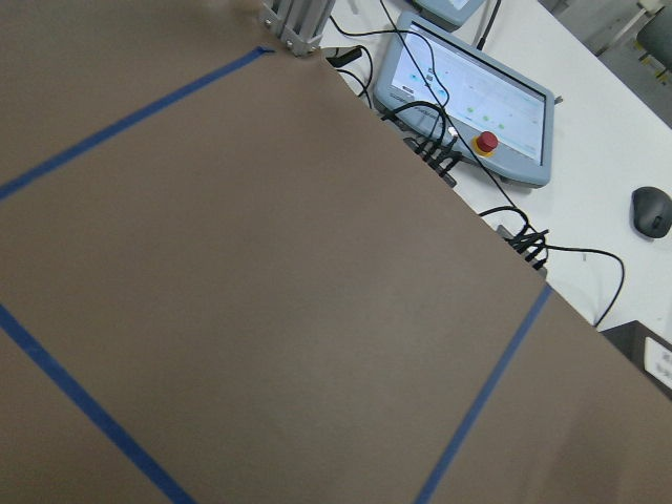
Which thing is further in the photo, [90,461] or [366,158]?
[366,158]

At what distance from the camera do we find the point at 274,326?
0.402 metres

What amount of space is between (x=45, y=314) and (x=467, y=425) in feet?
1.153

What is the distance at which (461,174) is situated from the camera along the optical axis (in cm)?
69.3

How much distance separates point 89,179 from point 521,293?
429 mm

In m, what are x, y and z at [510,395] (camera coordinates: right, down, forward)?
(0.165, 0.138, 0.460)

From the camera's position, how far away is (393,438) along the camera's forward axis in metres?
0.401

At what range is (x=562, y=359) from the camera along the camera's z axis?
502 mm

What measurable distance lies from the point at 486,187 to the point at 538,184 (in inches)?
3.44

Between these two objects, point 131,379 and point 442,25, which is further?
point 442,25

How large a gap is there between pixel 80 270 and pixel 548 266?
1.966 ft

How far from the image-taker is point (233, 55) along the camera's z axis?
1.649 ft

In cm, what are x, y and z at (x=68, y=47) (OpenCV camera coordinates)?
(-24.1, -18.2, 43.4)

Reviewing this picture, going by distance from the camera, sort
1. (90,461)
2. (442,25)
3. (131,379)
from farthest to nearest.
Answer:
(442,25) → (131,379) → (90,461)

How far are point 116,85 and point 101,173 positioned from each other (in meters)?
0.094

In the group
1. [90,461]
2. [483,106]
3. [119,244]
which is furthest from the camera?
[483,106]

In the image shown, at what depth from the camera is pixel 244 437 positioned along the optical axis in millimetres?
358

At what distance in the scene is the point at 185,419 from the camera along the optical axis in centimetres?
34.9

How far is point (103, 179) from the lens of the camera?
1.307 feet

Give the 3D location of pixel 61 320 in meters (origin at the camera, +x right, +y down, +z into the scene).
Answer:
(-0.196, 0.050, 0.345)

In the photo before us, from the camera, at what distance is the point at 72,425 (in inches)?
12.67

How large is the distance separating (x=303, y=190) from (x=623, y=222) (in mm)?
611

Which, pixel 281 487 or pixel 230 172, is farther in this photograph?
pixel 230 172
